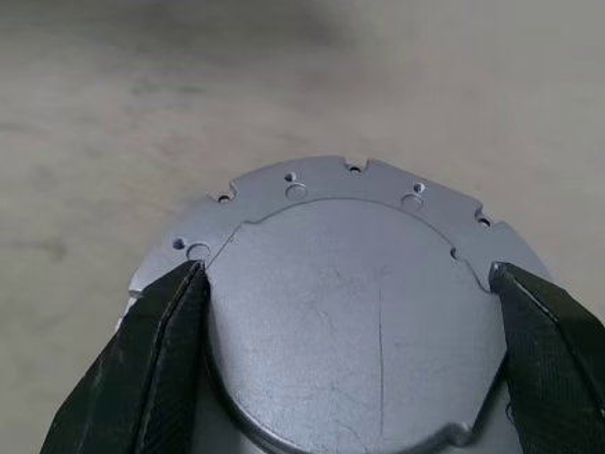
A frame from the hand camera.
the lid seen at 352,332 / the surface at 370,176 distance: 36 millimeters
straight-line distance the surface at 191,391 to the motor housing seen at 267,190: 43 millimeters
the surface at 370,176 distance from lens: 115 millimeters
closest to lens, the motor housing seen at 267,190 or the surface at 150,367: the surface at 150,367
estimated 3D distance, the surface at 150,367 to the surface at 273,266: 35 millimeters
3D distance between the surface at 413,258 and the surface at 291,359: 30 millimeters
